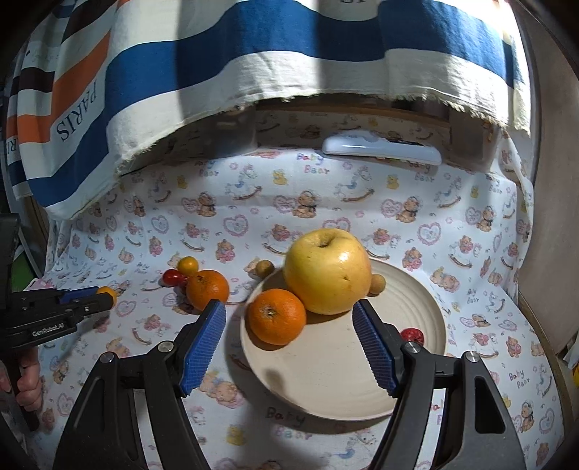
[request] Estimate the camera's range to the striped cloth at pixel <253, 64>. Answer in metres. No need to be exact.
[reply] About 0.14 meters
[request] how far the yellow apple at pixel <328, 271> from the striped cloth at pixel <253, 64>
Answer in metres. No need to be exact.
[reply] About 0.19 meters
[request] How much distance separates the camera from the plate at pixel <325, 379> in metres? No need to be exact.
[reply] About 0.16 meters
